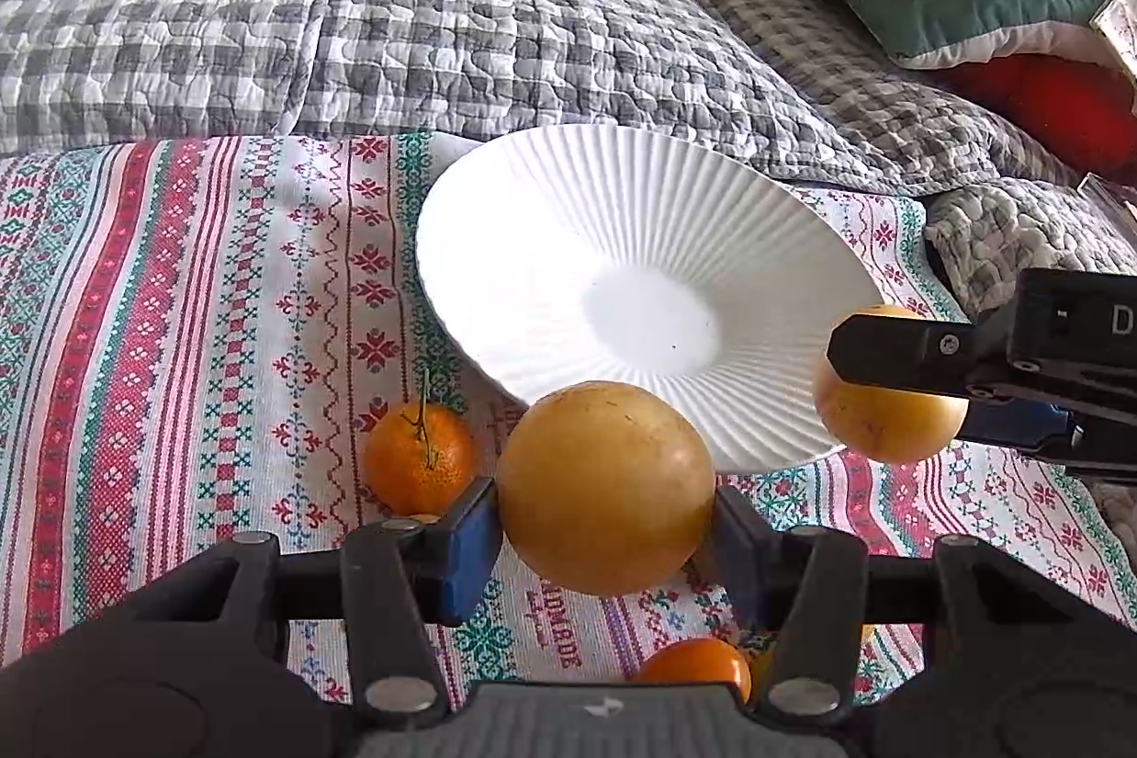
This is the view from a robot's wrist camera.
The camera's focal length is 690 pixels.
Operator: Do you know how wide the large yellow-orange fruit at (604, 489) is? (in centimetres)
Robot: 4.2 cm
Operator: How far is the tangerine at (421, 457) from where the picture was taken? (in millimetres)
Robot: 205 mm
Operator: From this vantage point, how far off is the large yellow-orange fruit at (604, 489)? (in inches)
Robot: 4.8 in
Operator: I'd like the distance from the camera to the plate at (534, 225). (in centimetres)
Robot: 31.1 cm
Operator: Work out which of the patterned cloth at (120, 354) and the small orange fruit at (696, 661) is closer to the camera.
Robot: The small orange fruit
